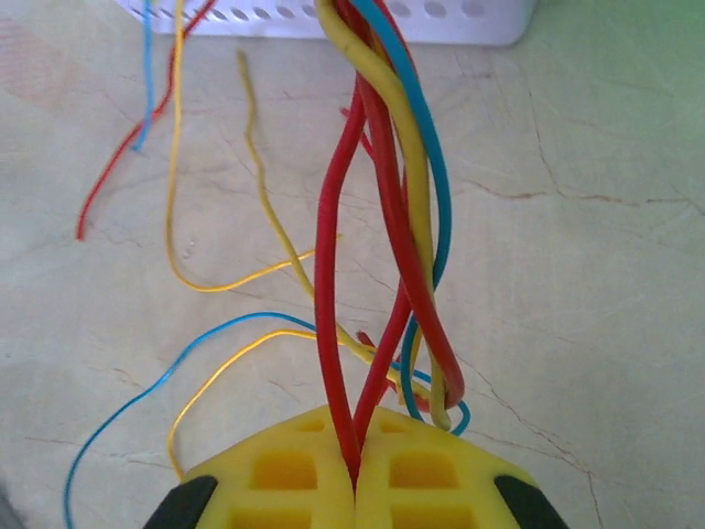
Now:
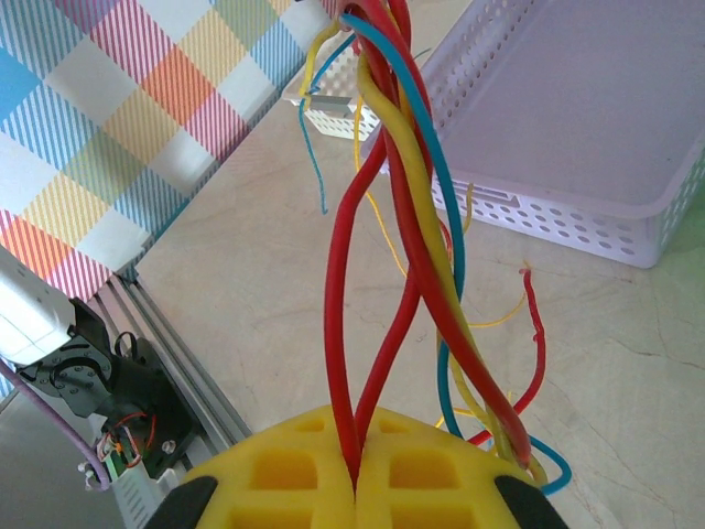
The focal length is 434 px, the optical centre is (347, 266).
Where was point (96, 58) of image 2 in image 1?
out of view
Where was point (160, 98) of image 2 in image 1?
out of view
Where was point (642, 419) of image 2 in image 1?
[526, 315]
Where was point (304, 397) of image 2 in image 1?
[48, 381]
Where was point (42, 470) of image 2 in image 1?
out of view
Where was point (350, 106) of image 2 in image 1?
out of view
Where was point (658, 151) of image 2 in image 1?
out of view
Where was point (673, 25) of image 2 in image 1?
out of view
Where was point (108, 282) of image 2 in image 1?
out of view
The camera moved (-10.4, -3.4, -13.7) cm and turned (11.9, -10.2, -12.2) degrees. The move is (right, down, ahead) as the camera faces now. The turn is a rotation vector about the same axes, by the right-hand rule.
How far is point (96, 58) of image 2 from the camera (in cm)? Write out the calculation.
Match in image 1: out of view, so can't triangulate
Estimated depth ≈ 61.4 cm
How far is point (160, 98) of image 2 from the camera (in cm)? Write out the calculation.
Match in image 1: out of view, so can't triangulate
Estimated depth ≈ 68.4 cm
